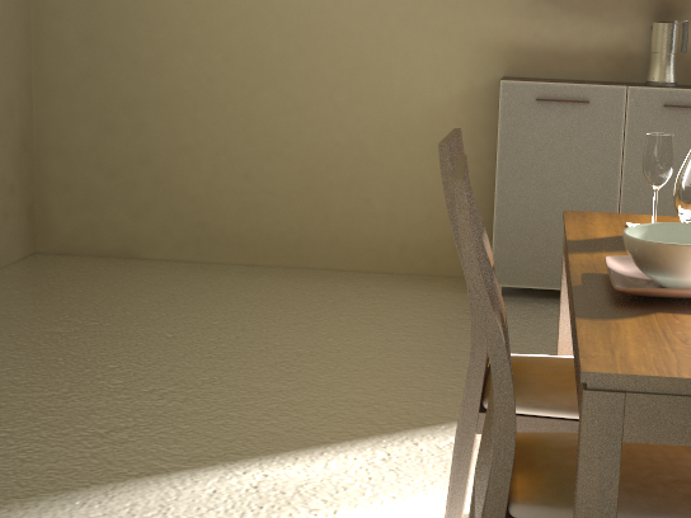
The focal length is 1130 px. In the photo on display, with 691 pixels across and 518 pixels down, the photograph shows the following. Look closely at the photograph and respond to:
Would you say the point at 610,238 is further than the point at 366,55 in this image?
No

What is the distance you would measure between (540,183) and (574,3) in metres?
0.91

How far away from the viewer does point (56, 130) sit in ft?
19.2

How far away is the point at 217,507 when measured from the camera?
3.00 m

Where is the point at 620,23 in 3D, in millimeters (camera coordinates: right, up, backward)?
(1313, 1128, -5253)

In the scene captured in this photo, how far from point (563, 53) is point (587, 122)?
47 centimetres

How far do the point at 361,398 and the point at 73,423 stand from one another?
922 millimetres

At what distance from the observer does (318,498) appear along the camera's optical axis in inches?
120

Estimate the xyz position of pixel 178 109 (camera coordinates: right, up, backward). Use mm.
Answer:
(-827, 747, -5712)

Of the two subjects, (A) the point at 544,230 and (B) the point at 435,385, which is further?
(A) the point at 544,230

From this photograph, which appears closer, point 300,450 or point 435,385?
point 300,450

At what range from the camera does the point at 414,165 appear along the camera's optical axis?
18.3 ft

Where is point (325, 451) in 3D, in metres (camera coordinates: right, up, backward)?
(-0.05, -0.57, -3.38)

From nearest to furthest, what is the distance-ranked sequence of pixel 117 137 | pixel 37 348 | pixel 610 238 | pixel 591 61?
pixel 610 238, pixel 37 348, pixel 591 61, pixel 117 137

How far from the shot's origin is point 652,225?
6.99ft

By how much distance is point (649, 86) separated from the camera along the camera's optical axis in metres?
4.98

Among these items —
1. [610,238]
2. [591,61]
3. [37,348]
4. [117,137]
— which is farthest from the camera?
[117,137]

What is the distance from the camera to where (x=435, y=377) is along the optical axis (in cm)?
407

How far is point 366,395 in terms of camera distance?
387 centimetres

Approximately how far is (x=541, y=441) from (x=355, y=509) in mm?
951

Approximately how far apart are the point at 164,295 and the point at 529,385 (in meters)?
2.98

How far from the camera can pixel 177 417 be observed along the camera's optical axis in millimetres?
3652

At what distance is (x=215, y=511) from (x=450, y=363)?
1476 mm
